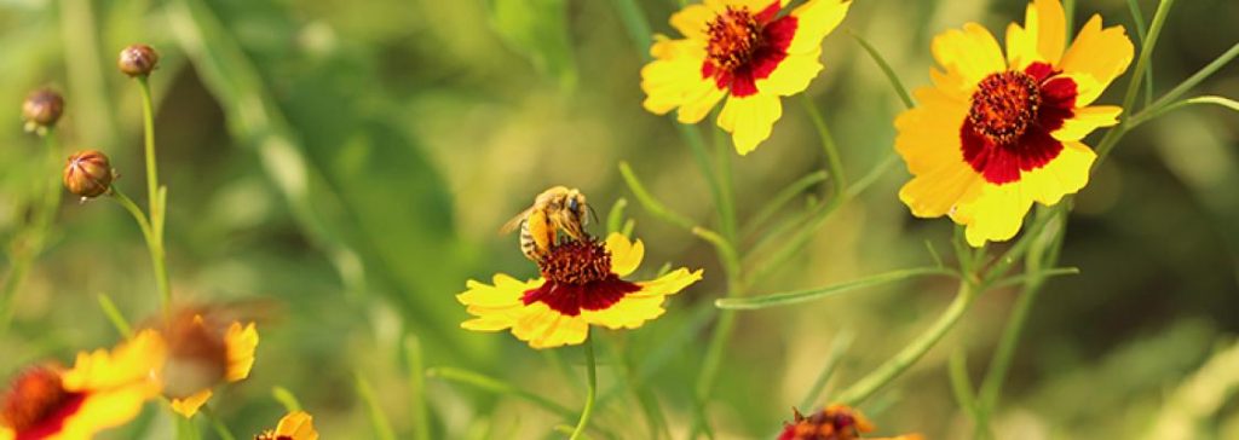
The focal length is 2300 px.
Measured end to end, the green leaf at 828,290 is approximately 0.029 metres.
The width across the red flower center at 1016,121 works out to 0.016 metres.
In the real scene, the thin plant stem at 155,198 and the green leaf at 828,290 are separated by 0.085 metres, point to point.
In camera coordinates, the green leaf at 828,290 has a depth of 0.279 metres.
